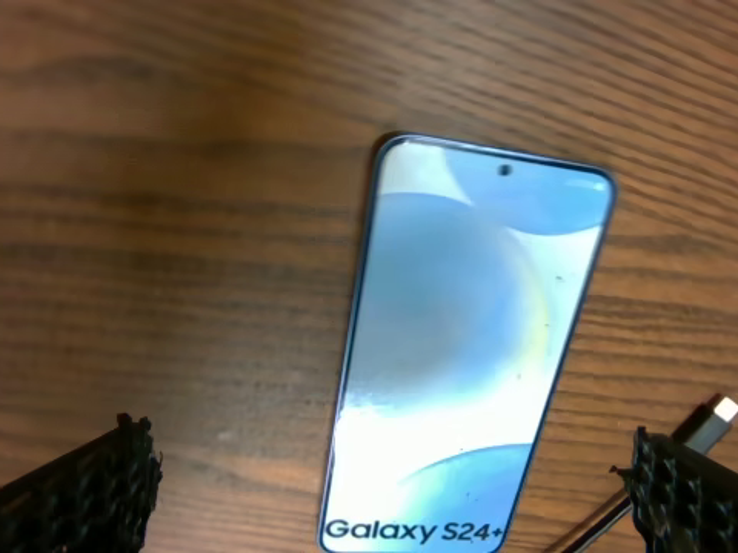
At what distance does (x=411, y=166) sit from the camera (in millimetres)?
143

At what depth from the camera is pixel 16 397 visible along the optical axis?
0.540 feet

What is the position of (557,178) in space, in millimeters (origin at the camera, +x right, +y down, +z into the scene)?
(57, -30, 148)

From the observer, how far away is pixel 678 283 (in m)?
0.17

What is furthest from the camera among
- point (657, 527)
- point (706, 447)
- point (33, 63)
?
point (706, 447)

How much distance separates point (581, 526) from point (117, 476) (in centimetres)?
19.7

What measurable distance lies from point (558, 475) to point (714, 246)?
0.348 ft

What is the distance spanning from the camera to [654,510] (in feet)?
0.29

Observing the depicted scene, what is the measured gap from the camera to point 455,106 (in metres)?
0.14

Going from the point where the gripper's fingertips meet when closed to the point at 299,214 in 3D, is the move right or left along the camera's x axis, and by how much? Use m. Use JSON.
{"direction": "left", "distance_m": 0.025}

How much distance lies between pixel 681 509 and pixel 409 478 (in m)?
0.12

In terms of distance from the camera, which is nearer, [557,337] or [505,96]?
[505,96]

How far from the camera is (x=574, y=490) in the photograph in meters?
0.20

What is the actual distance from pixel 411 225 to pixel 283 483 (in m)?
0.11

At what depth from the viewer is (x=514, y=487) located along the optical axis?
0.19 m

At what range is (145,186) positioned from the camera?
0.476 ft

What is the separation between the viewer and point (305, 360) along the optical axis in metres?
0.17

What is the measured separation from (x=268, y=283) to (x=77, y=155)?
0.06 meters

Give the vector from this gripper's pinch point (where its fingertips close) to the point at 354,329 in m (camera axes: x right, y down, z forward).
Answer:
(-0.009, -0.017, 0.065)

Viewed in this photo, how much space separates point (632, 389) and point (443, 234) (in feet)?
0.34

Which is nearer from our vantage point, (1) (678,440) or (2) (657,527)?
(2) (657,527)

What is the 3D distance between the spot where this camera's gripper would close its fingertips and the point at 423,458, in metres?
0.09

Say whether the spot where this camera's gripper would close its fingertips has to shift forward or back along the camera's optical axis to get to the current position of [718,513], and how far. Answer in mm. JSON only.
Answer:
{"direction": "back", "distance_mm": 26}

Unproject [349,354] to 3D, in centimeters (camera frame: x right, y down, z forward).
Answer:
(-0.6, 2.5, 16.3)

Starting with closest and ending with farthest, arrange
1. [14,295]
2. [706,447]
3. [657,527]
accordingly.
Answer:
1. [657,527]
2. [14,295]
3. [706,447]

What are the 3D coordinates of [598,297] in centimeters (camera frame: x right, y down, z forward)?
(8.1, 0.7, 17.1)

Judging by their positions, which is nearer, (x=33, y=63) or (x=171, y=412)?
(x=33, y=63)
